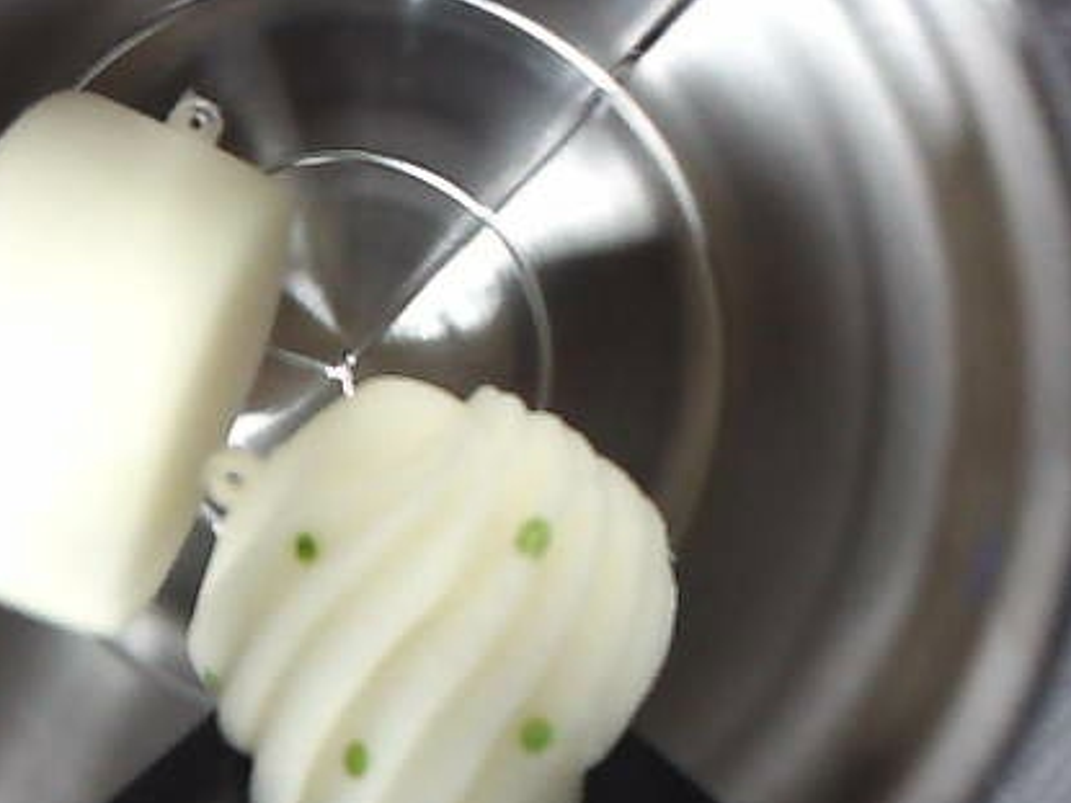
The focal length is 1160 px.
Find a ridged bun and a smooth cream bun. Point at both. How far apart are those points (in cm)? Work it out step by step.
Ridged bun: pixel (434, 657), depth ≈ 9.4 cm
Smooth cream bun: pixel (73, 396), depth ≈ 11.9 cm
Difference in the image plane ≈ 4.3 cm
Depth difference = 11.9 - 9.4 = 2.5 cm
Distance = √(difference in the image plane² + depth difference²) = √(4.3² + 2.5²) = 5.0 cm
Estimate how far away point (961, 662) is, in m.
0.123
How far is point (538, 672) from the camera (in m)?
0.097
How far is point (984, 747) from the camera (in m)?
0.120
